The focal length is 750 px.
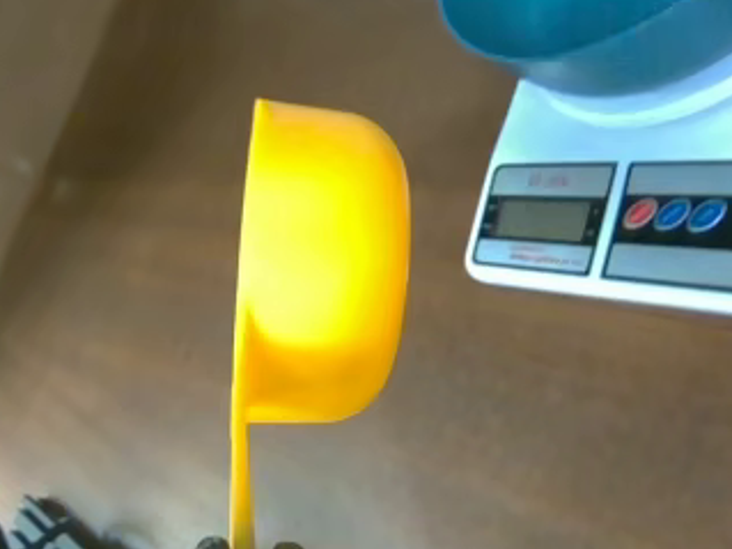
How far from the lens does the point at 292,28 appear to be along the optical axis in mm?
664

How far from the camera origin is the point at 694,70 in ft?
1.079

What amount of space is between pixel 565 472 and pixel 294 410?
10.23 inches

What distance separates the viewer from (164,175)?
716 mm

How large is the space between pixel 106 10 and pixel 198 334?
620mm

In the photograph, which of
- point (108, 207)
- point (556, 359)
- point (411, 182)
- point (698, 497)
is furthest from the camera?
point (108, 207)

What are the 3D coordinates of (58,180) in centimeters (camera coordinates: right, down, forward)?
(-38.7, -11.9, 89.8)

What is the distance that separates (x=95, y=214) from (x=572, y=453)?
0.602m

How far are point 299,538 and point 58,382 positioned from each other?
0.378 metres

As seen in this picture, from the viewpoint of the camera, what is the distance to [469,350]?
41.1cm

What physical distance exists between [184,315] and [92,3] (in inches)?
23.21

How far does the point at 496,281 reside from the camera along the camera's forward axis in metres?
0.403

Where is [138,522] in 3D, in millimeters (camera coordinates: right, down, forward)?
(-171, 186, 535)

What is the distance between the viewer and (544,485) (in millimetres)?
355

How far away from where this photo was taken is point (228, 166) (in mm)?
645

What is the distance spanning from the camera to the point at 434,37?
533mm

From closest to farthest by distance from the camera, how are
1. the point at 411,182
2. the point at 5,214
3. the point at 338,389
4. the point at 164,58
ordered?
the point at 338,389 < the point at 411,182 < the point at 164,58 < the point at 5,214

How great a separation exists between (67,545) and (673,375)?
17.52 inches

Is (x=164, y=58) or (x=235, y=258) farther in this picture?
(x=164, y=58)

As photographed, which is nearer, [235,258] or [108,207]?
[235,258]

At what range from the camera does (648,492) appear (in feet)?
1.071

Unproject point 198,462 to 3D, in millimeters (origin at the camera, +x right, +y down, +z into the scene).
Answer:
(-120, 135, 517)

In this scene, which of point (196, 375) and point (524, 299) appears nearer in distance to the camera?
point (524, 299)
